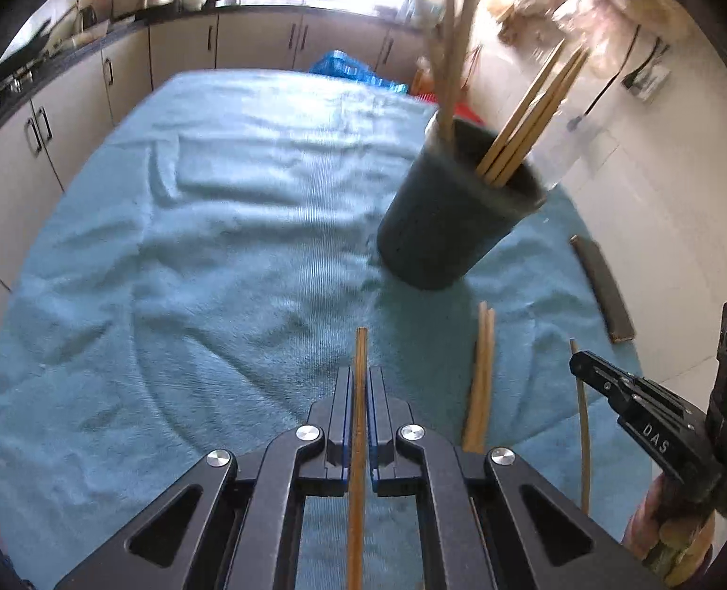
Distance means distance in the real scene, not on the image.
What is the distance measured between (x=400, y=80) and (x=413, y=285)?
1322 millimetres

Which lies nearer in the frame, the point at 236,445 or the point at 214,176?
the point at 236,445

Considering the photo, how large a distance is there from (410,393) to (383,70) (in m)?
1.377

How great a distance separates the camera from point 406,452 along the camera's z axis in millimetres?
73

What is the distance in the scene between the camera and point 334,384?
15.9 cm

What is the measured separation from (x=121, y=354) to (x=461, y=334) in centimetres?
22.8

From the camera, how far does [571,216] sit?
0.374m

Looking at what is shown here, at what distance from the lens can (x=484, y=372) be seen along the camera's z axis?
18.4 cm

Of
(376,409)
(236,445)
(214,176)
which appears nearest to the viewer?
(376,409)

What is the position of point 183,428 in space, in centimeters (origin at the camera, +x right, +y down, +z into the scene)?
(-9.6, 7.1, 12.1)

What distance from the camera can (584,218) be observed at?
496mm

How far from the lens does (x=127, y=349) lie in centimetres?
12.8

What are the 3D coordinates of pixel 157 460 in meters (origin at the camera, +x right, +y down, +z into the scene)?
(-0.109, 0.087, 0.106)

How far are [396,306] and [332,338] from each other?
51 millimetres

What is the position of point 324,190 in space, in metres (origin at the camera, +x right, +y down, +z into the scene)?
(-0.032, -0.088, 0.232)

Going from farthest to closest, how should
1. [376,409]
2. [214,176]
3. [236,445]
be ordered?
[214,176]
[236,445]
[376,409]

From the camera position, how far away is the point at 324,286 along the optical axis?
188 mm

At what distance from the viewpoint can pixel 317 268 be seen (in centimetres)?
19.3

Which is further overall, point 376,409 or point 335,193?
point 335,193

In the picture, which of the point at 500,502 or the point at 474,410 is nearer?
the point at 500,502

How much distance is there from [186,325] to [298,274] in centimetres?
7.9

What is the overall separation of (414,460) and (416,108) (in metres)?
0.470

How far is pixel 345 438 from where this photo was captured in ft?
0.255
